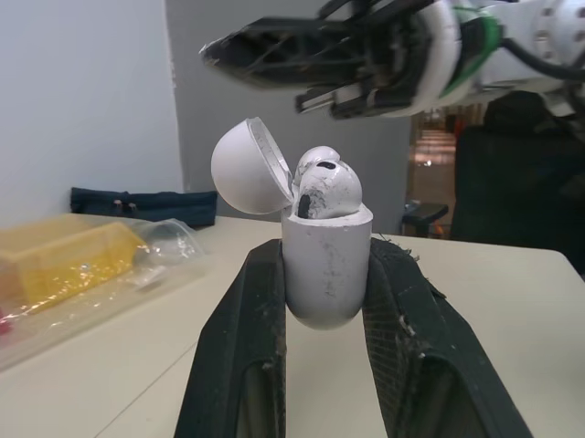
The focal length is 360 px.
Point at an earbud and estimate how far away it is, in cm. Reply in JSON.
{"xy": [330, 191], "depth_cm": 7.4}
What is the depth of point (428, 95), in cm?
17.8
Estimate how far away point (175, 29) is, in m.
0.840
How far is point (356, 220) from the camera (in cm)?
7.4
